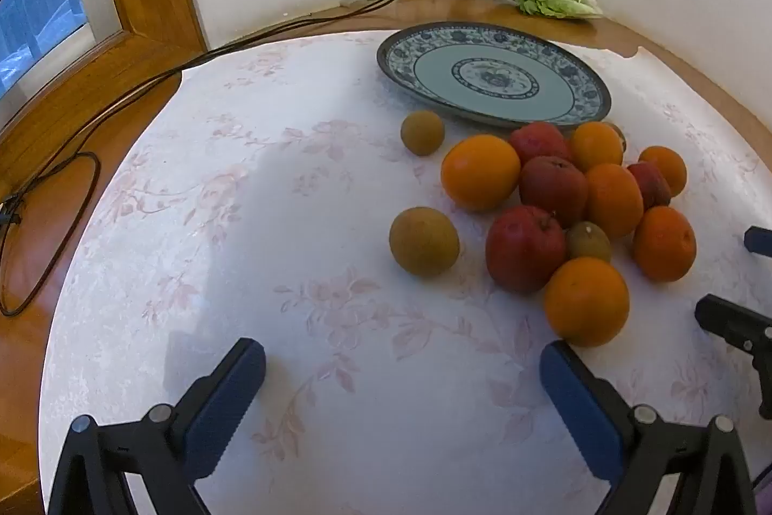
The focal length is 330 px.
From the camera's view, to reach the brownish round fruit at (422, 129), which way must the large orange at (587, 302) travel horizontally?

Left.

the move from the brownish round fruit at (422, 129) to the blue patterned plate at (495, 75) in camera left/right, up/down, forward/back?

61mm right; 72mm up; 62mm forward.

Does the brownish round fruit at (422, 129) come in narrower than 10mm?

No.

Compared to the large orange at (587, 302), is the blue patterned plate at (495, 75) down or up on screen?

Up.

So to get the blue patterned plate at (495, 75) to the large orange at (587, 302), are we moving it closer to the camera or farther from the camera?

Closer.

